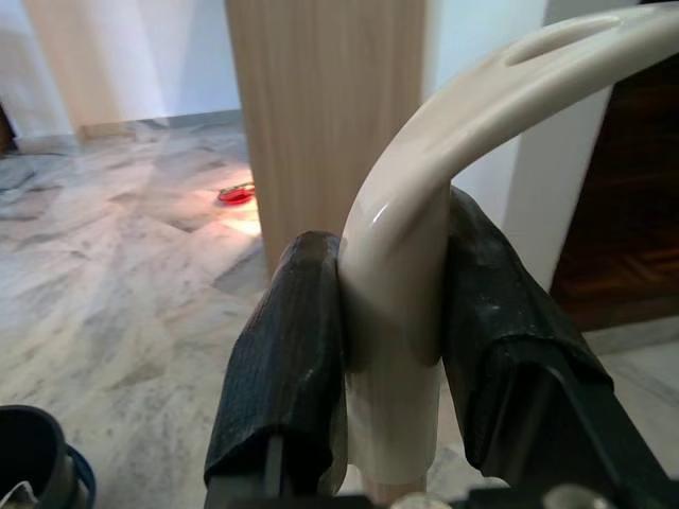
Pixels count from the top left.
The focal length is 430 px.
Question: Are the camera and the spot at (406, 260) separated by more than 1.1 in? Answer in JSON.
Answer: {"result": true}

Question: Quick one: depth of the spot at (190, 364)? In inches, please. Answer in JSON.
Answer: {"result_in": 41.9}

Question: what is distance of the spot at (177, 418) to the camera
In inches, please. Answer in JSON.
Answer: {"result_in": 36.9}

Question: Assess if the spot at (421, 274) is at a larger distance from the camera than the spot at (77, 375). Answer in JSON.
Answer: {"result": false}

